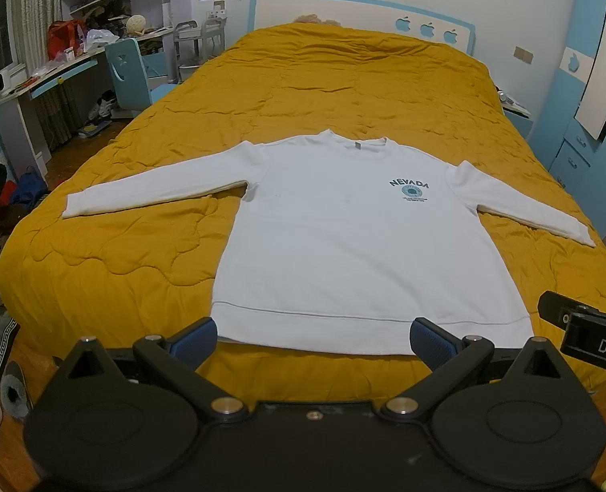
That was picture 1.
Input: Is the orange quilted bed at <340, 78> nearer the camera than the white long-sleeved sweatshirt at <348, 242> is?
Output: no
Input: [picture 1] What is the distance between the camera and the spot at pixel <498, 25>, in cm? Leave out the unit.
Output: 121.5
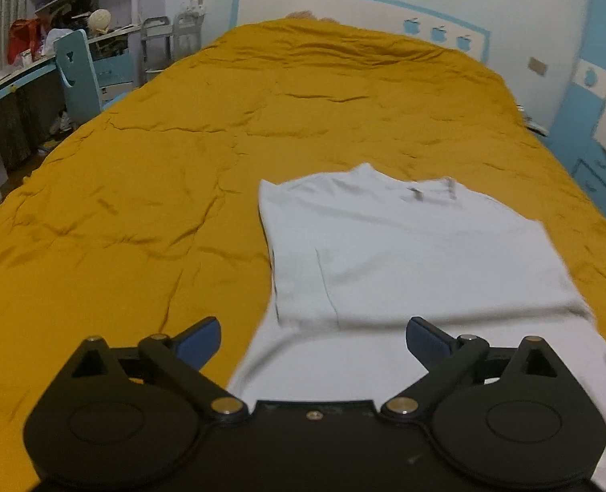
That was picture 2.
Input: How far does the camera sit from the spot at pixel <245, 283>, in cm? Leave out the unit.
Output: 29.5
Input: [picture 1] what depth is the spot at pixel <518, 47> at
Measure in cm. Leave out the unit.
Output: 126.6
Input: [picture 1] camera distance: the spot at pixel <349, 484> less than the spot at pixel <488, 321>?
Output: yes
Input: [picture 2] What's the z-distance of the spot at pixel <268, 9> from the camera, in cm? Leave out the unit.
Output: 121.3
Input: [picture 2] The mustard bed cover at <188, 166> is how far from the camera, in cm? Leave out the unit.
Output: 42.6
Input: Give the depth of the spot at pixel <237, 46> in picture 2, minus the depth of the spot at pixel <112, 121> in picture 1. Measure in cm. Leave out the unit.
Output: -98.4
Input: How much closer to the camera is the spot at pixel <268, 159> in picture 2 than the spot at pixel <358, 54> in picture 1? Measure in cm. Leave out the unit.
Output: 86.9
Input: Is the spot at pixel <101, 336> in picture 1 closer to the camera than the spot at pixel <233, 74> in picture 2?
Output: yes
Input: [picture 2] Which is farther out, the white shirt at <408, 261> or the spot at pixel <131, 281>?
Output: white shirt at <408, 261>
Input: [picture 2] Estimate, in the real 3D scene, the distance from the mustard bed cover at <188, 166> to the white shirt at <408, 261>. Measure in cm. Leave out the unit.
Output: 34.8
